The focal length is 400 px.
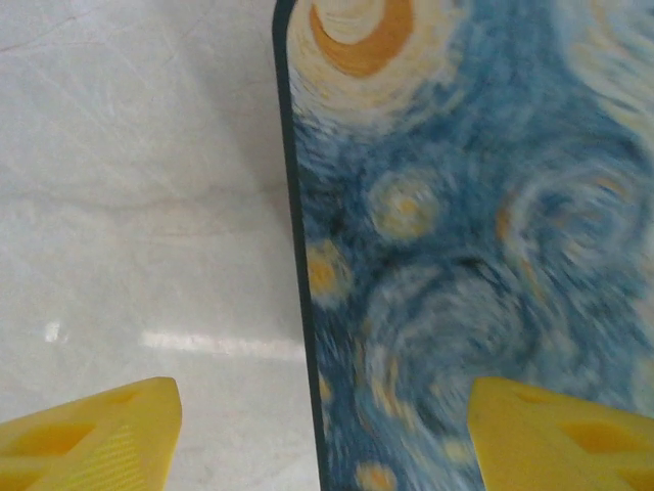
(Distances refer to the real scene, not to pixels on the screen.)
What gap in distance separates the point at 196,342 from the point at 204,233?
49mm

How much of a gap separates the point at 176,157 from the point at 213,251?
39mm

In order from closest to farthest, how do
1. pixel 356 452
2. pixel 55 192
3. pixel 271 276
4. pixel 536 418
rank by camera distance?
pixel 536 418 < pixel 356 452 < pixel 55 192 < pixel 271 276

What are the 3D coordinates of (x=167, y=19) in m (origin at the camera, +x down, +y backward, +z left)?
(-0.074, -0.129, 0.050)

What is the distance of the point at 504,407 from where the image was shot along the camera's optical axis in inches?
3.04

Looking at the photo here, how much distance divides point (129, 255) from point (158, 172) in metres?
0.034

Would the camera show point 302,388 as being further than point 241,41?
Yes

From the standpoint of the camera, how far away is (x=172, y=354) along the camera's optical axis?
0.562ft

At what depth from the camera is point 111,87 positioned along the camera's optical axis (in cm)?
13.2

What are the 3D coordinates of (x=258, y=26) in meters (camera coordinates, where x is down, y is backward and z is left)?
(-0.075, -0.136, 0.022)

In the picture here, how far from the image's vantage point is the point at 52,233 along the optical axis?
0.144m

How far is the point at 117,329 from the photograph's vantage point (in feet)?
0.531

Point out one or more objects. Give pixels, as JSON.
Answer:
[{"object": "tin", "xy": [460, 256]}]

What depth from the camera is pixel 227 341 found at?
175 mm

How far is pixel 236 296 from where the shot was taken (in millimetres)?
169

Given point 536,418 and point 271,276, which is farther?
point 271,276

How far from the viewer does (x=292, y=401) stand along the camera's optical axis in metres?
0.195
